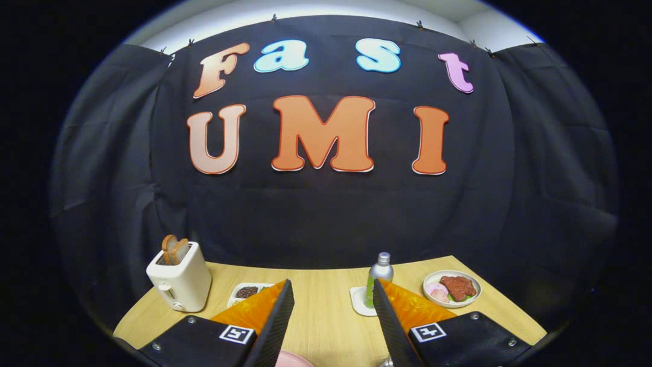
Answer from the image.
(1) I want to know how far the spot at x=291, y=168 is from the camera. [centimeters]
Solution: 67.7
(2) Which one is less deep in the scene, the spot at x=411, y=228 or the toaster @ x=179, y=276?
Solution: toaster @ x=179, y=276
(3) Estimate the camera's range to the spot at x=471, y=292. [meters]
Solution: 0.354
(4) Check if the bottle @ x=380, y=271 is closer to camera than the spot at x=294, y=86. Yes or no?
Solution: yes
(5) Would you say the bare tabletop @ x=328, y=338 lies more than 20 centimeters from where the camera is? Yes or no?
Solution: yes
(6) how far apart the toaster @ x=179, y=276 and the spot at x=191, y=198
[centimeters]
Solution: 53.9
